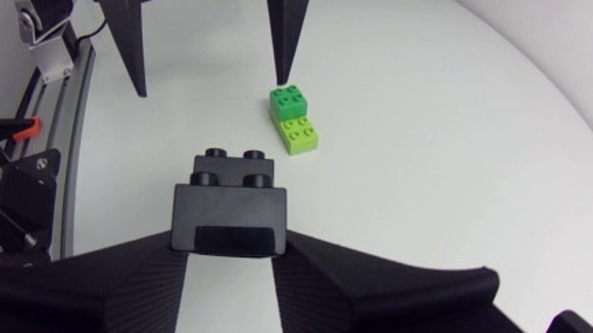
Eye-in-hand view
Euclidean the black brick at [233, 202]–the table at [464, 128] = 15.1 inches
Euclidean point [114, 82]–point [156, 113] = 4.5 inches
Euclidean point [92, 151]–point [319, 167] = 10.3 inches
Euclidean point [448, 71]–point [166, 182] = 17.5 inches
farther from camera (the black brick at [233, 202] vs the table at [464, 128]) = the table
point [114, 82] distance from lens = 15.4 inches
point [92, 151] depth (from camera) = 12.2 inches
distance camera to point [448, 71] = 17.7 inches
